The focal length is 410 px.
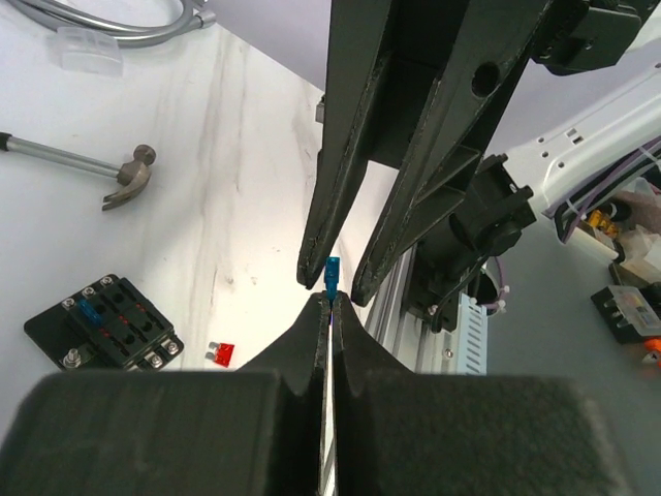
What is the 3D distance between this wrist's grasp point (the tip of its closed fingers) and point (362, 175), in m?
0.057

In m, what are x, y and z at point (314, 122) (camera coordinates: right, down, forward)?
(-0.023, -0.186, 0.590)

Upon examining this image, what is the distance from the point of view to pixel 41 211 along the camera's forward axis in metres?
0.329

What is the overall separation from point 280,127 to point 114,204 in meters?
0.259

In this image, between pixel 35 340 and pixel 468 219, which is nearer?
pixel 35 340

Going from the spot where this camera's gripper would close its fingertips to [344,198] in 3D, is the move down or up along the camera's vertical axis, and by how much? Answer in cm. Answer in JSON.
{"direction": "up", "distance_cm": 3.6}

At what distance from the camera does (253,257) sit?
15.76 inches

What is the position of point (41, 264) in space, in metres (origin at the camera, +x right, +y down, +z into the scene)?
(-0.220, 0.011, 0.305)

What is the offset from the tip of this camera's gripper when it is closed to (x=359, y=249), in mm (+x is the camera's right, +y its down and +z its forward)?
(41, -18, 328)

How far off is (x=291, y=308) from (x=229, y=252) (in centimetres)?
8.1

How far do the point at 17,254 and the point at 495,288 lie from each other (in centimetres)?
51.9

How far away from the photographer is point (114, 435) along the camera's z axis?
3.1 cm

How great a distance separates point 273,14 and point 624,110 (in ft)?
1.606

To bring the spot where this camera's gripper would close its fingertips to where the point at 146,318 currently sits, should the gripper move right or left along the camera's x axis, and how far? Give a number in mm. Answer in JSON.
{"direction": "left", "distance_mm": 130}

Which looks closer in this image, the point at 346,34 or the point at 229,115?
the point at 346,34

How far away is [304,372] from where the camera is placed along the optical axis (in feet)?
0.252

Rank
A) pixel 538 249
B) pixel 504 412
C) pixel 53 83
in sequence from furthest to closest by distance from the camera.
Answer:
pixel 538 249 > pixel 53 83 > pixel 504 412

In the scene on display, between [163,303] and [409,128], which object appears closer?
[409,128]

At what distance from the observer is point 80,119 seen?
1.314 ft

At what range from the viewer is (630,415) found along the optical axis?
1.768 feet

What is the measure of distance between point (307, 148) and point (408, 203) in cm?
43.6

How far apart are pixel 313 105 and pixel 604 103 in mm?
380

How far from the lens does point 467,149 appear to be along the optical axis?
6.32 inches

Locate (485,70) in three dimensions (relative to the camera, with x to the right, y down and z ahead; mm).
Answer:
(47, -54, 121)

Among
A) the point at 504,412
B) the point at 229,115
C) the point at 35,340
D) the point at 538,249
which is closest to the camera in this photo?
the point at 504,412

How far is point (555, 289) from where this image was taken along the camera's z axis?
63.2 cm

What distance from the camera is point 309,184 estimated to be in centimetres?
50.4
